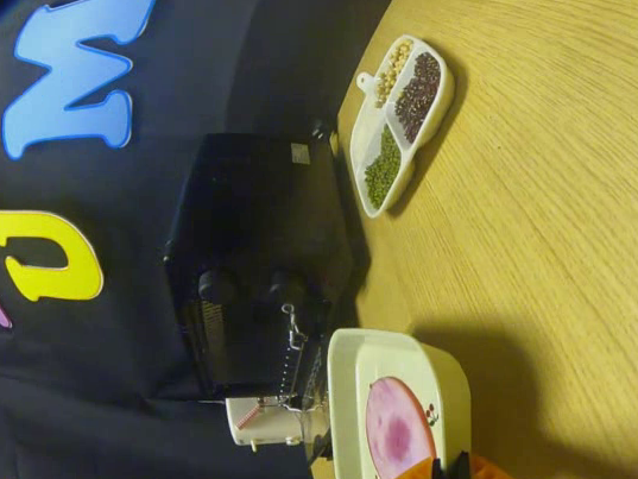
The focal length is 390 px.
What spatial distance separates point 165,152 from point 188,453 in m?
0.962

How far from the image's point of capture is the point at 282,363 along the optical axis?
0.491 meters

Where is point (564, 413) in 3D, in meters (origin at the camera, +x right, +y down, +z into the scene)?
(0.093, 0.077, 0.111)

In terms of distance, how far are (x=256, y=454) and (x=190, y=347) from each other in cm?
84.4

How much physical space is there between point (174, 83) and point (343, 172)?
31.6 cm

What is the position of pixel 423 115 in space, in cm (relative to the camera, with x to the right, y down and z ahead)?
(6.5, -9.9, 24.7)

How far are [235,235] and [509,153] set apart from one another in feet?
0.827

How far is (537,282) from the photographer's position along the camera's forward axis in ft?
0.457

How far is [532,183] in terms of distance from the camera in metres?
0.147

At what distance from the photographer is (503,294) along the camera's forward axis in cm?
16.1

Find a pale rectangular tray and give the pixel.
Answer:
(392, 360)

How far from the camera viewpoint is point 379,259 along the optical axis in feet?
1.059

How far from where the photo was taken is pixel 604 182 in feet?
0.353

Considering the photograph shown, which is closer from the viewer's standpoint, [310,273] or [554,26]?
[554,26]

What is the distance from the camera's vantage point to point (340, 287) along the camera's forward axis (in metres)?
0.385

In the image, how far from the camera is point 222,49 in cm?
47.2

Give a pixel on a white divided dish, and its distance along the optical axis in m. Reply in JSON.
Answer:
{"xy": [402, 123], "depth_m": 0.281}

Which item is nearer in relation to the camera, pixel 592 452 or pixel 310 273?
pixel 592 452
